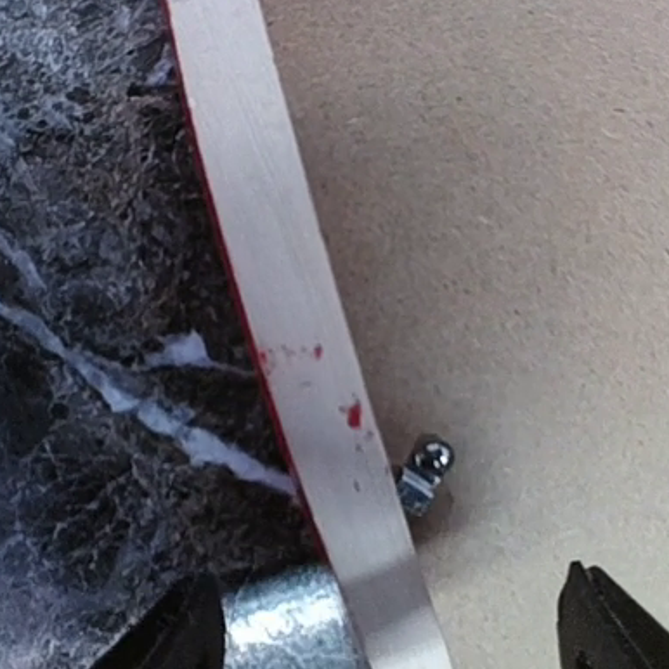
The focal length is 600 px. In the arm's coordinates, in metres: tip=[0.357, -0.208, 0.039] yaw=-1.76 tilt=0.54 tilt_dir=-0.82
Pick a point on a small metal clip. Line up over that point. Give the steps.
Small metal clip: at (425, 470)
Spot straight below the gripper: (364, 568)
Error right in the image ≈ 0.015 m
Error up in the image ≈ 0.017 m
Image right, in the arm's axes = (cos(yaw), sin(yaw)) = (cos(-1.76), sin(-1.76)) = (-0.188, -0.982)
Image up, in the arm's axes = (-sin(yaw), cos(yaw)) = (0.982, -0.188)
Move = error right · image right + error up · image up = 0.015 · (-0.188, -0.982) + 0.017 · (0.982, -0.188) = (0.014, -0.018) m
Goal = tip + move = (0.357, -0.208) + (0.014, -0.018) = (0.371, -0.226) m
Distance to move = √(0.014² + (-0.018)²) = 0.023 m
Lined up to begin with (within 0.02 m)? 0.023 ≥ 0.02, so no
